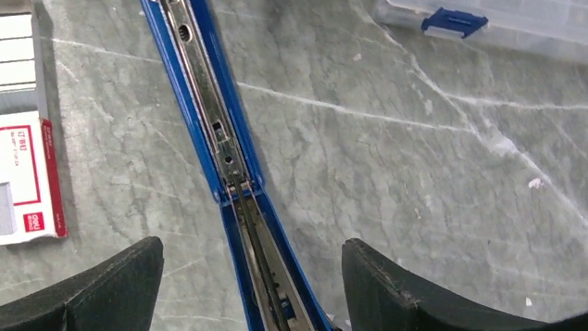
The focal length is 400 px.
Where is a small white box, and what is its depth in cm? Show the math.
Pixel: (12, 136)
Edge pixels: (10, 115), (26, 241)
Size in the image = √((26 − 10)² + (241 − 115)²) = 127 px
True size ≈ 6.9 cm
Distance from the camera = focal length × true size ÷ size in the image = 400 × 6.9 ÷ 127 = 21.7 cm
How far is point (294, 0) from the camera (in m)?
0.245
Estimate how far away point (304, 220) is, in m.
0.246
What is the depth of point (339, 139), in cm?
24.8
